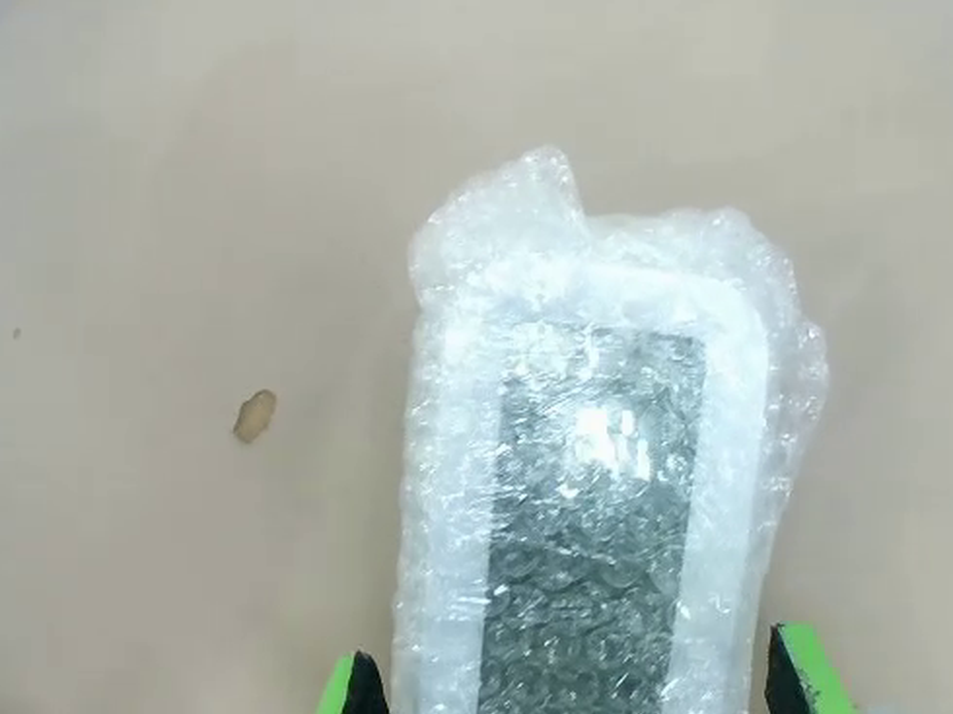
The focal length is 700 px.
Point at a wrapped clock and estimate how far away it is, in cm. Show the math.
Location: (596, 567)
Opposite edges: (404, 511), (773, 529)
Size in the image = sqrt((773 - 404)^2 + (529 - 511)^2) = 369 px
Physical size: about 7.9 cm
Depth = focal length * physical size / size in the image = 700 * 7.9 / 369 = 15.0 cm
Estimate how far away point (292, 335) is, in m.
0.19
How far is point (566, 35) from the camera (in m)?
0.18
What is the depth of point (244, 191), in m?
0.18
